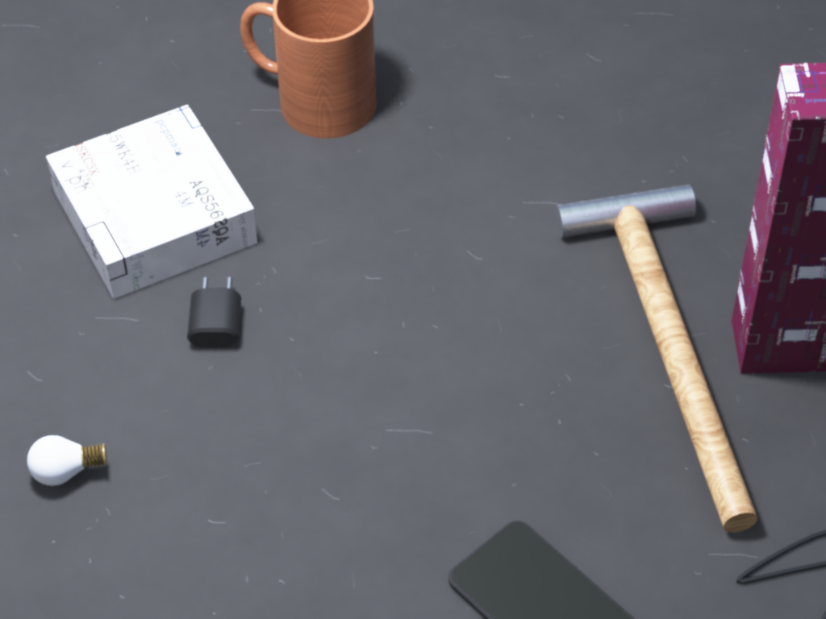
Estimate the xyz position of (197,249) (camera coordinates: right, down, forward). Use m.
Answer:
(-0.170, -0.047, 1.505)

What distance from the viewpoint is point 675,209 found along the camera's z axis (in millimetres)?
1529

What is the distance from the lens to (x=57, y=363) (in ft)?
4.792

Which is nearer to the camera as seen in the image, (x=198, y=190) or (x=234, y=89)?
(x=198, y=190)

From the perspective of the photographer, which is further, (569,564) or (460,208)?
(460,208)

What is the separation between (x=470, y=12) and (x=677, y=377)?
0.452 metres

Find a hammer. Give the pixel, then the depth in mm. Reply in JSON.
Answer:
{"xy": [669, 330], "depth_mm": 1444}

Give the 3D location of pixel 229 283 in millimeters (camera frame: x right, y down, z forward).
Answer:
(-143, -20, 1491)

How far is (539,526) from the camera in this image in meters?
1.363

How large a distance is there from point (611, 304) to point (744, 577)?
0.261m

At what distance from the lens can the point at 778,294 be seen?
1375 millimetres

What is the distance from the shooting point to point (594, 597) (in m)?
1.316

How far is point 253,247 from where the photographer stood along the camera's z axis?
5.031ft

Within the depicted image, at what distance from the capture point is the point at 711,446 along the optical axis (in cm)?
137.5

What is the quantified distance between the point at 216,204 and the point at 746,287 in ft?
1.370

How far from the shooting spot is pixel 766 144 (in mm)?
1323

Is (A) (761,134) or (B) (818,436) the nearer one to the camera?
(B) (818,436)

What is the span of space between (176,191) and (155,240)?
0.053 meters

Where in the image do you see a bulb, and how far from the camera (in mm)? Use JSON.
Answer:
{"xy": [62, 459], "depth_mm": 1366}
